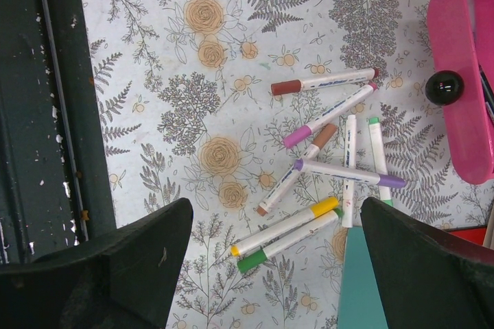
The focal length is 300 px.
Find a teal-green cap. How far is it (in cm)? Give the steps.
Position in the image: (256, 258)
Opposite edges: (239, 268), (264, 254)
Span in the image = √((264 - 239)² + (268 - 254)²) = 29 px
True span ≈ 2.9 cm
Distance = focal length · true span / span in the image = 300 · 2.9 / 29 = 30.0 cm
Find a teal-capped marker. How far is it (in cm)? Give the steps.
Position in the image: (304, 231)
Opposite edges: (239, 268), (341, 211)
Span in the image = √((341 - 239)² + (268 - 211)²) = 117 px
True span ≈ 12.3 cm
Distance = focal length · true span / span in the image = 300 · 12.3 / 117 = 31.5 cm
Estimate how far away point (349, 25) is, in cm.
33.5
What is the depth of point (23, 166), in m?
0.270
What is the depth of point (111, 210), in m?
0.286
